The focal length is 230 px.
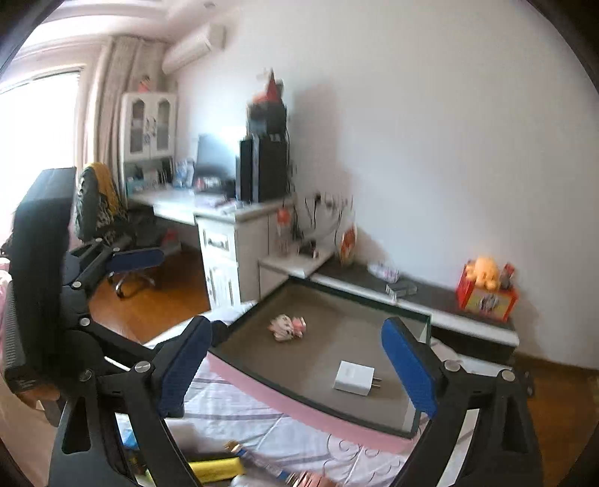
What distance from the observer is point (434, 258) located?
1123 mm

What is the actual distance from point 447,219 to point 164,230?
210.4 centimetres

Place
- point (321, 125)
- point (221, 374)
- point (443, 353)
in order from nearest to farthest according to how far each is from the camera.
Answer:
1. point (221, 374)
2. point (443, 353)
3. point (321, 125)

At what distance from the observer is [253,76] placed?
1.291 m

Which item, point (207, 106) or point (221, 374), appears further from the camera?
point (207, 106)

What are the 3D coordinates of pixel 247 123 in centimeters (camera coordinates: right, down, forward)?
(-26.3, -73.8, 110.6)

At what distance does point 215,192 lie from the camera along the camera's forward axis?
1.566m

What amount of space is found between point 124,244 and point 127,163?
823mm

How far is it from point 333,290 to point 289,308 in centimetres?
9.0

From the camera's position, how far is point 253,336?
0.352 metres

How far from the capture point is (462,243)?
3.313 feet

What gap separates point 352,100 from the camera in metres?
1.059

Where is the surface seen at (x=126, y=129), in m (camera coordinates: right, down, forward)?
(-1.526, -1.150, 1.435)

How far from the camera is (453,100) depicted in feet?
2.554

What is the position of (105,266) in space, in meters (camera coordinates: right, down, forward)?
(-0.160, 0.008, 0.146)

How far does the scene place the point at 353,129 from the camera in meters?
1.121

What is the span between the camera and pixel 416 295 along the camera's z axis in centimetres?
105.4

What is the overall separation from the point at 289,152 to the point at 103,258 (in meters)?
1.385

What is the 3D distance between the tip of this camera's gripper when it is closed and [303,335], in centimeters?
26.5

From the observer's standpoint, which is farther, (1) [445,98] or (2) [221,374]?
(1) [445,98]

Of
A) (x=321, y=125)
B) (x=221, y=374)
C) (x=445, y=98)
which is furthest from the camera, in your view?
(x=321, y=125)

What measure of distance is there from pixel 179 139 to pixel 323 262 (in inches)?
73.20

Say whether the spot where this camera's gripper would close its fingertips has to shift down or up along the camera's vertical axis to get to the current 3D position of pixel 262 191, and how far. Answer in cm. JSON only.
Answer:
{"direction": "up", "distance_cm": 38.5}

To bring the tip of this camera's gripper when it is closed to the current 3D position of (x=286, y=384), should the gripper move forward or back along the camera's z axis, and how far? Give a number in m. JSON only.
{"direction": "forward", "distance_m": 0.155}

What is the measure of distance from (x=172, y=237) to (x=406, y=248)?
2.174 m

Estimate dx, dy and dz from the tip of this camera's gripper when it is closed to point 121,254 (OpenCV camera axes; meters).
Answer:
(-0.150, -0.039, 0.029)

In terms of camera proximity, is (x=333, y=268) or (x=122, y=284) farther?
(x=122, y=284)
